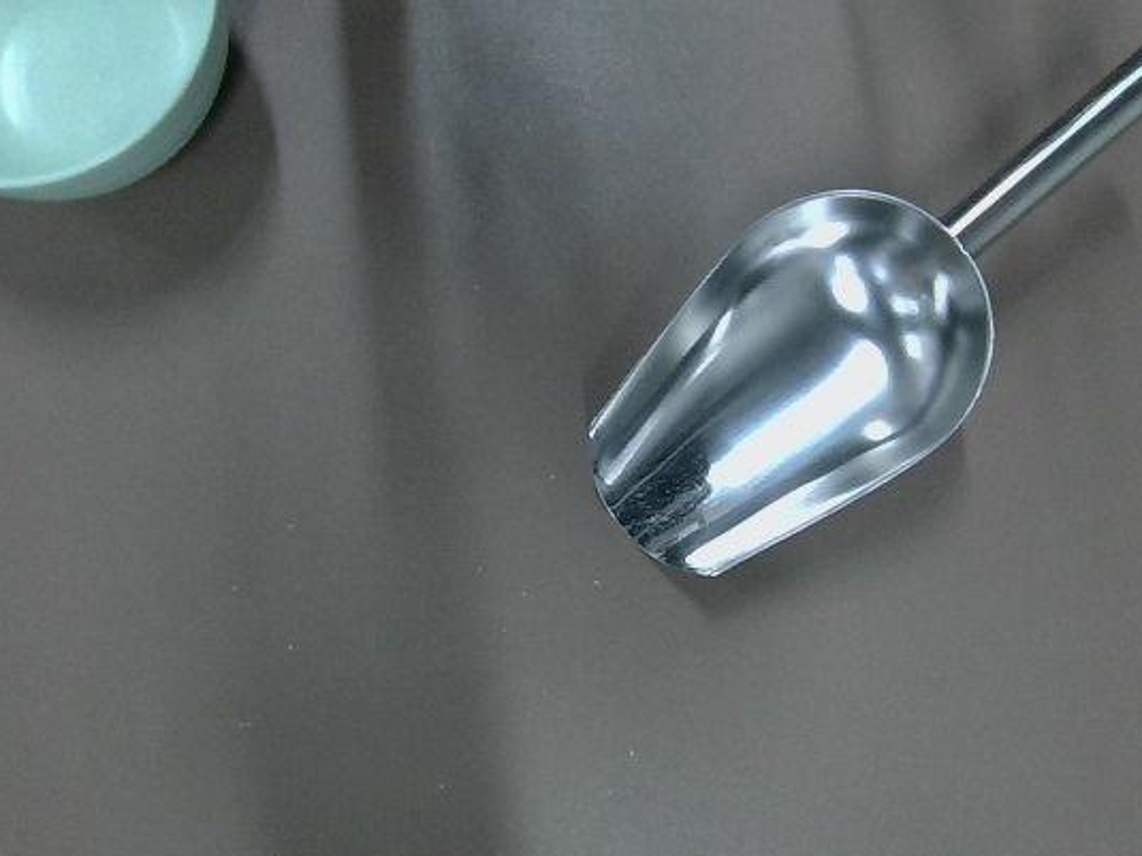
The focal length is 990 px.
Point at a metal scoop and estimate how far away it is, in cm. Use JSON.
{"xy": [801, 383], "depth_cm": 34.0}
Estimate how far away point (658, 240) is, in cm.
37.0
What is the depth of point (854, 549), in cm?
36.1
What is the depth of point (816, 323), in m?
0.339
